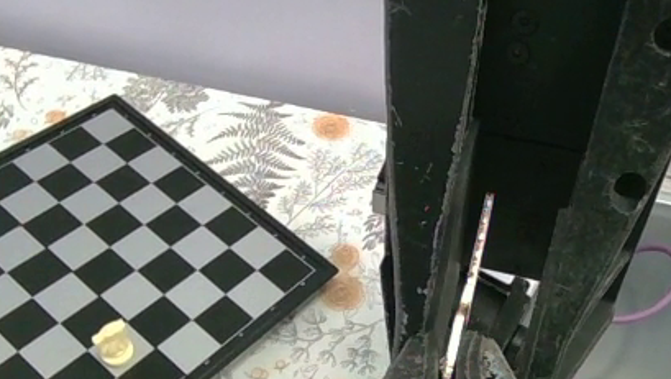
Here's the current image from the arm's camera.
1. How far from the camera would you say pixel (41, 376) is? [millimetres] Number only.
574
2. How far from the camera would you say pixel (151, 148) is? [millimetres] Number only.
739
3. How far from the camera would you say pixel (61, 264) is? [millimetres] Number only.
645
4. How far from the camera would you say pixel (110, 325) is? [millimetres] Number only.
561
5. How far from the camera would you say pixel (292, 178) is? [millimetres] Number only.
743
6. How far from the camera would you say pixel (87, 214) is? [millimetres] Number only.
682
